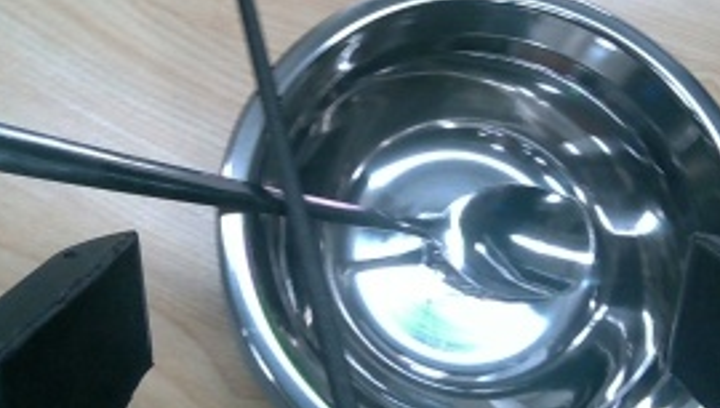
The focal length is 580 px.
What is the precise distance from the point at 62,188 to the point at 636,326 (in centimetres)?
18.3

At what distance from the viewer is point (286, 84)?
152 millimetres

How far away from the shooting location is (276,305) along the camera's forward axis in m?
0.136

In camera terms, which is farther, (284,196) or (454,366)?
(454,366)

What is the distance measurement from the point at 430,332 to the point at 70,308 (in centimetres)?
12.3

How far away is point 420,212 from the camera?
179mm

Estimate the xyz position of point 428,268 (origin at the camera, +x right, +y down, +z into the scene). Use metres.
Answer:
(0.021, 0.020, 0.181)

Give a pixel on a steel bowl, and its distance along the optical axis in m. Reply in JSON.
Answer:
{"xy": [428, 321], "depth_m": 0.176}

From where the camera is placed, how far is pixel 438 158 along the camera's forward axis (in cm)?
18.7

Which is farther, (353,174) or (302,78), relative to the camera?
(353,174)

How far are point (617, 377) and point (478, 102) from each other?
9.0cm

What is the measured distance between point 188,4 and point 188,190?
0.118m

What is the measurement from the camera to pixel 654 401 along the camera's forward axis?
136 millimetres

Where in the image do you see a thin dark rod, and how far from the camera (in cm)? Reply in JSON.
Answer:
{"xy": [308, 236], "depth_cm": 15.2}

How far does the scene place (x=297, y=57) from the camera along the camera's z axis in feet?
0.506

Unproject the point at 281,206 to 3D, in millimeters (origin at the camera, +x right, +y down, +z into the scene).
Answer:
(-20, 1, 146)

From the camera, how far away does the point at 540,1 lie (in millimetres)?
165

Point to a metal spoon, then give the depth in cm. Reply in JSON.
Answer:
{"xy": [193, 188], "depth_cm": 13.0}

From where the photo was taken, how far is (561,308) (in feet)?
0.574
